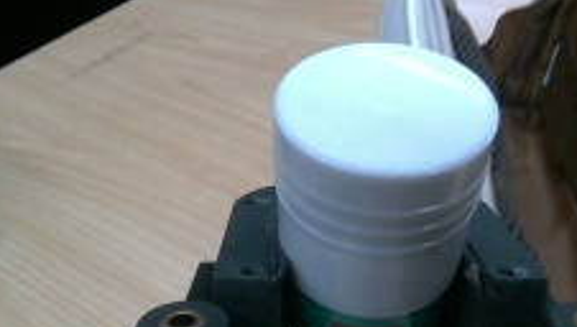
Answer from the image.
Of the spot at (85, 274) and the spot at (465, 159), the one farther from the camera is the spot at (85, 274).
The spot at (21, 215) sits 30.7 cm from the camera.
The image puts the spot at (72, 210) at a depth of 30.3 cm.
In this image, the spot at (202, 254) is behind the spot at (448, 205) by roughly 19.7 cm.
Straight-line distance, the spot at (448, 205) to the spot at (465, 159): 0.6 cm.
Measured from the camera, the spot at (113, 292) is 25.2 cm away.
